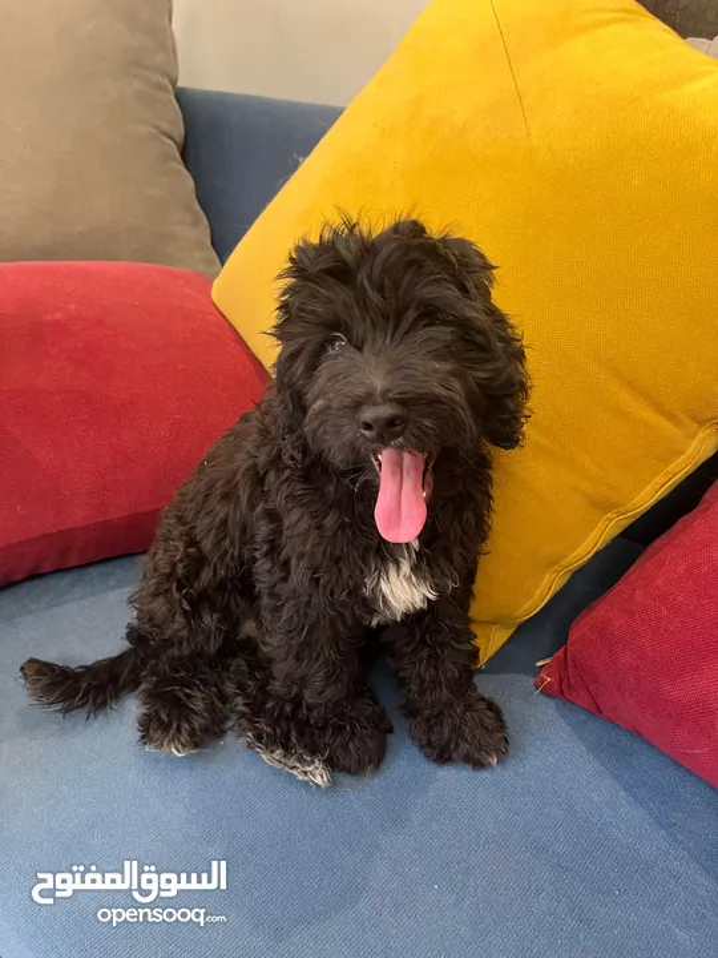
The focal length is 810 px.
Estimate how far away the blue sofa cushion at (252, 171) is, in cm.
92.5
